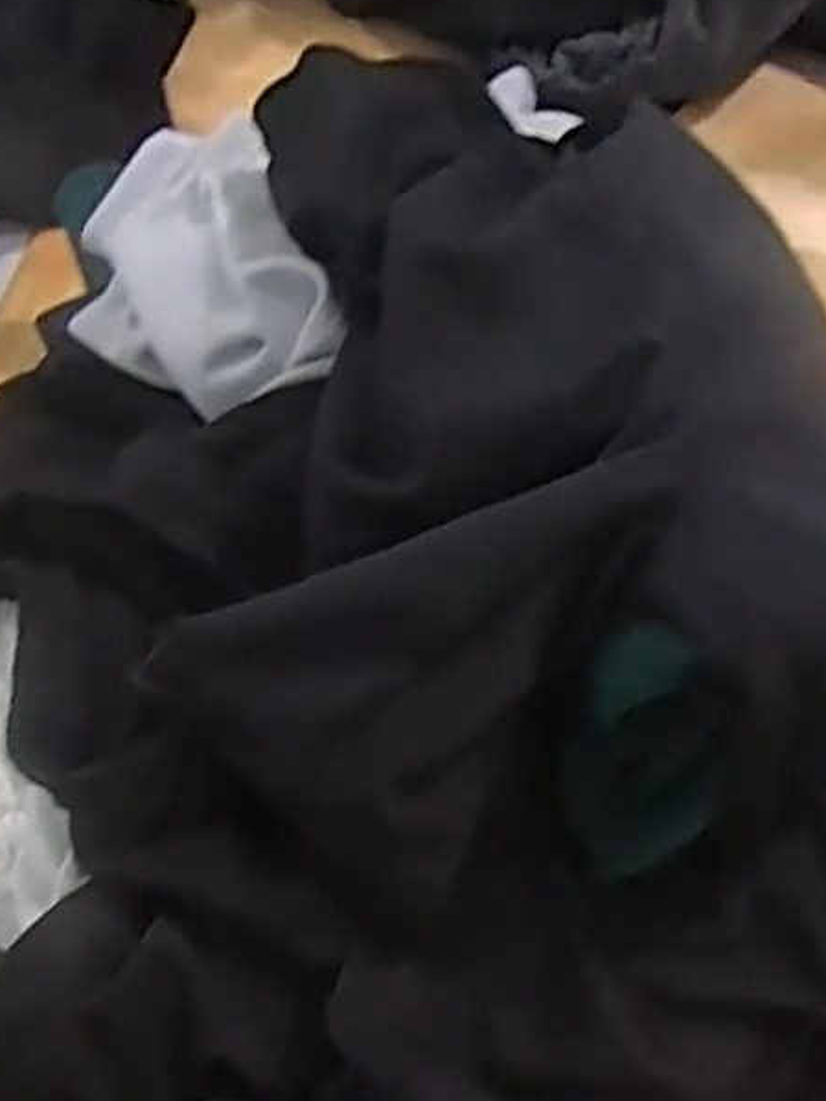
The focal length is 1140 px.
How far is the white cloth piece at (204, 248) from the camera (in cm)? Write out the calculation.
Edges: (144, 140), (261, 398)
Physical size ≈ 12.4 cm
Apparent size = √((261 - 144)² + (398 - 140)²) = 283 px
Depth = focal length · physical size / apparent size = 1140 · 12.4 / 283 = 50.0 cm
